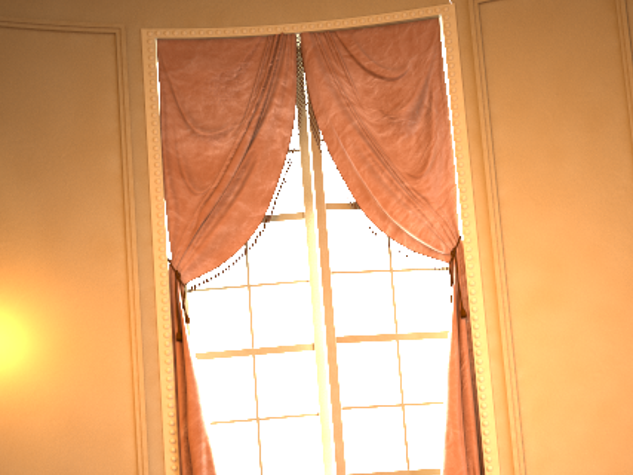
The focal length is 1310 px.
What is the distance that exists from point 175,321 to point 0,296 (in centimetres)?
74

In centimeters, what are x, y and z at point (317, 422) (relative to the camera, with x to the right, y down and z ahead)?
(0, 83, 589)

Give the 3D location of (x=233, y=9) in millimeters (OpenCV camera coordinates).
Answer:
(-374, -1031, 6248)

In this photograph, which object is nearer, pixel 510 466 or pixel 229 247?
pixel 510 466

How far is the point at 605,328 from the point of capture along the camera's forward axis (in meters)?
5.49

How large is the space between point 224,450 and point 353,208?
1245mm

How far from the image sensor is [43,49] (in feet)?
19.9

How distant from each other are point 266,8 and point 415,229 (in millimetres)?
1276

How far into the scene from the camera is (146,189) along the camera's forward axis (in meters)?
5.97

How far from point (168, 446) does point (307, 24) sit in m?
2.04

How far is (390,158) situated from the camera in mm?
6007

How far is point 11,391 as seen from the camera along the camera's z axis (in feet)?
18.2

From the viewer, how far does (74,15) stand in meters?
6.14

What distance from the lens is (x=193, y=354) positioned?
5719 mm

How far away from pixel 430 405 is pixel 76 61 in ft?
7.22

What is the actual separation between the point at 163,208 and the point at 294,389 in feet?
3.25

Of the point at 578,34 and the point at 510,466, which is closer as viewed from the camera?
the point at 510,466

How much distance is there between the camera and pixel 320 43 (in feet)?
20.3

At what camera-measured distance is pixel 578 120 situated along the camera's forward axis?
18.9 feet

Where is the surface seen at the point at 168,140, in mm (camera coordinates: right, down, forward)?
(-660, -426, 6054)

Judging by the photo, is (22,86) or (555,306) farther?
(22,86)
